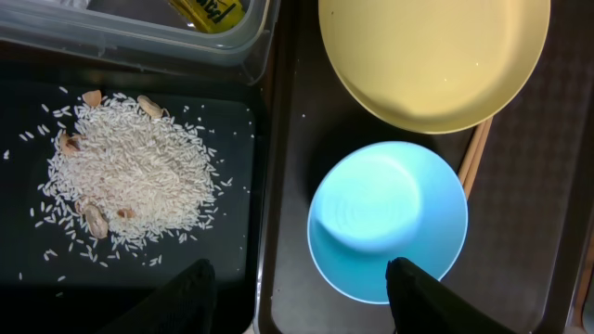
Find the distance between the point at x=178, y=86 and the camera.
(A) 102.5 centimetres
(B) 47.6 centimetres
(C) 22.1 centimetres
C
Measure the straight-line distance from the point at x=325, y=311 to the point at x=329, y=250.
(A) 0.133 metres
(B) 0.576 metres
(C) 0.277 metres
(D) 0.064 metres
D
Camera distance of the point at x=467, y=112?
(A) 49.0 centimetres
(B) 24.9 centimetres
B
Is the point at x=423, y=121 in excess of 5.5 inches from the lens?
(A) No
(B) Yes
B
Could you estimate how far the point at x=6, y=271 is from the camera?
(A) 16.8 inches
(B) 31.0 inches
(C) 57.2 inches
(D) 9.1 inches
D
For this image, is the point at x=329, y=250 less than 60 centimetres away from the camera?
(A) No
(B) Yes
B
